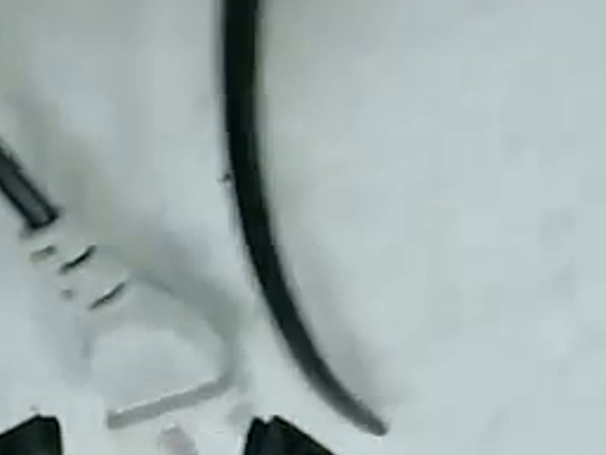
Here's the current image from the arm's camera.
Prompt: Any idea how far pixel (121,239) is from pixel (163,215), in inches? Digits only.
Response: 0.3

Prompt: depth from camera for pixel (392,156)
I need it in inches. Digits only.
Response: 6.1

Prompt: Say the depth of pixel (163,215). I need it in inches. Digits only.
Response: 6.2

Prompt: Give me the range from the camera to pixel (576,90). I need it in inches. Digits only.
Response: 6.0

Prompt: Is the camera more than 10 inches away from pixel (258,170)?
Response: no

